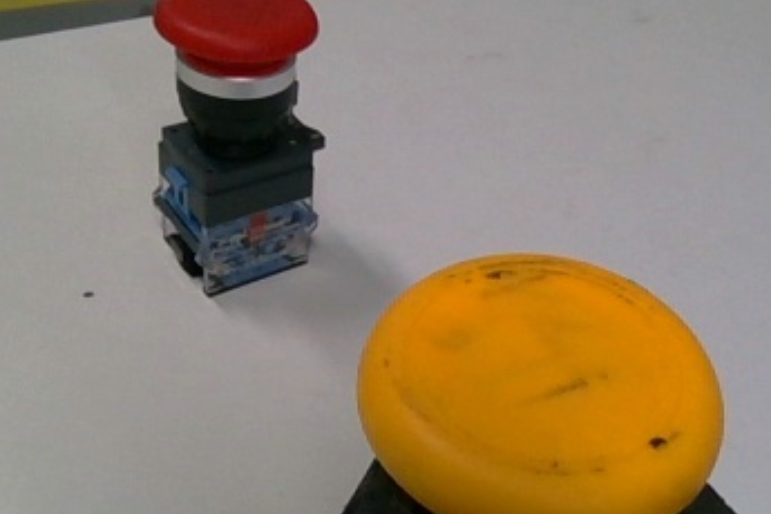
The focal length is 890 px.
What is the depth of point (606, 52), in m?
0.420
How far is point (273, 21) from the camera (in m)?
0.215
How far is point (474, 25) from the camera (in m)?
0.417
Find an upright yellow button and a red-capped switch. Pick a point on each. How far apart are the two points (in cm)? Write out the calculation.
Upright yellow button: pixel (541, 396), depth ≈ 8.4 cm
Red-capped switch: pixel (233, 126), depth ≈ 22.4 cm
Offset across the image ≈ 7.8 cm
Depth offset = 22.4 - 8.4 = 14.0 cm
Distance = sqrt(offset across the image^2 + depth offset^2) = sqrt(7.8^2 + 14.0^2) = 16.0 cm
